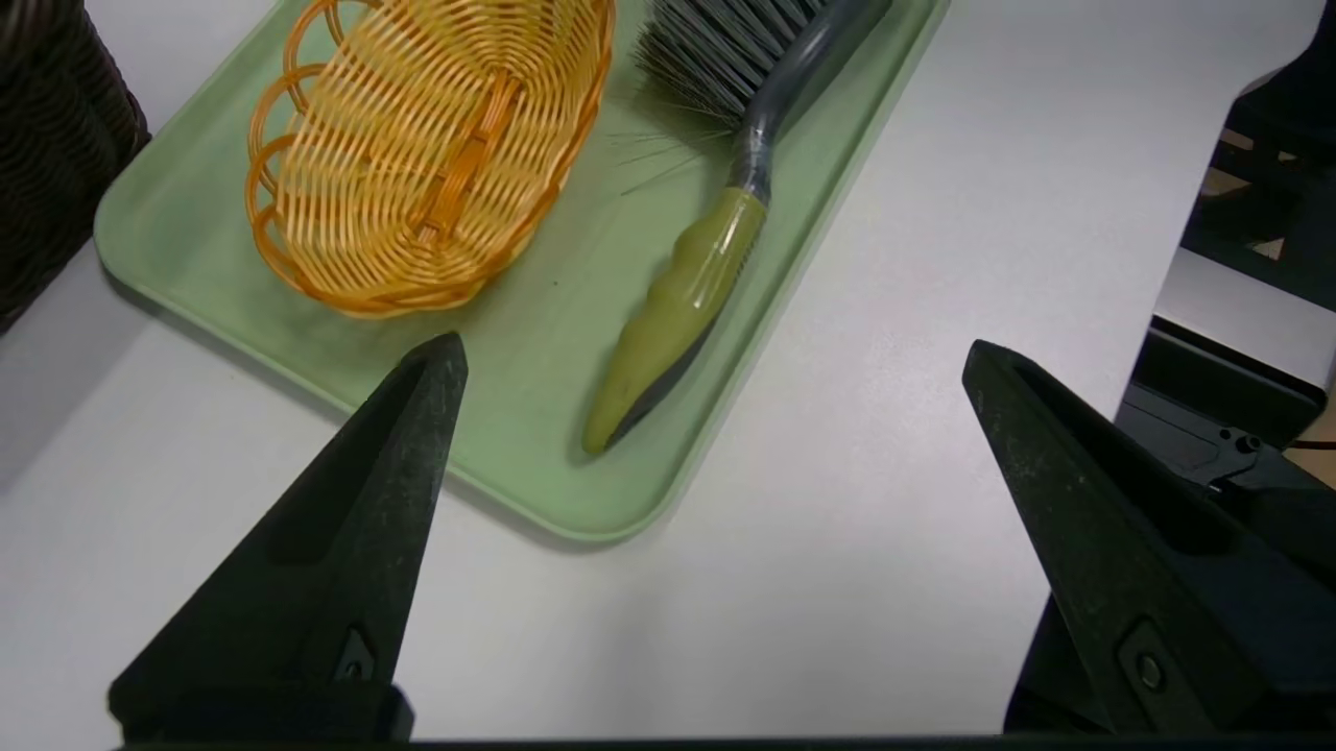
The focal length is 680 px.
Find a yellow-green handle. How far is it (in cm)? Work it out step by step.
Position in the image: (665, 332)
Opposite edges: (592, 453), (749, 193)
Size in pixels = sqrt((749 - 592)^2 + (453 - 193)^2) = 304 px
Real size ≈ 11.5 cm
Depth = focal length * real size / size in pixels = 680 * 11.5 / 304 = 25.7 cm
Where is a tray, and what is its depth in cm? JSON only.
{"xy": [540, 324], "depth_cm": 27.6}
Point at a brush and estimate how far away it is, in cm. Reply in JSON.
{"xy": [744, 55], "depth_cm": 27.3}
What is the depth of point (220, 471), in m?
0.259
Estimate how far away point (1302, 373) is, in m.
0.390
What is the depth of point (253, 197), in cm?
23.3
